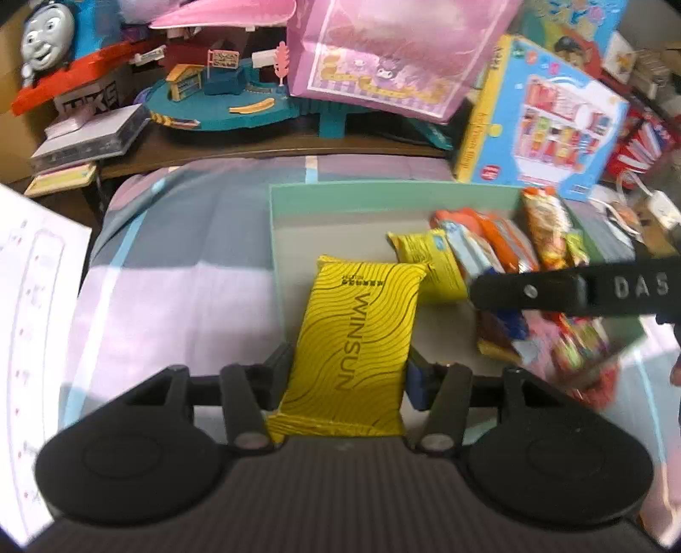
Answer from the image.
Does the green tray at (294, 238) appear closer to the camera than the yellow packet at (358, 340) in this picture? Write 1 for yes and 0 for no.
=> 0
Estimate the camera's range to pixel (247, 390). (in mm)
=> 84 mm
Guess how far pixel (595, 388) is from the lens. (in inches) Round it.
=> 8 in
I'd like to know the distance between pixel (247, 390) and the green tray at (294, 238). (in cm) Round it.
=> 24 cm
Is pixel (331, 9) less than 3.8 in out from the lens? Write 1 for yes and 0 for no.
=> 0
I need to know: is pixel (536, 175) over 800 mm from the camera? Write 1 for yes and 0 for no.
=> 0
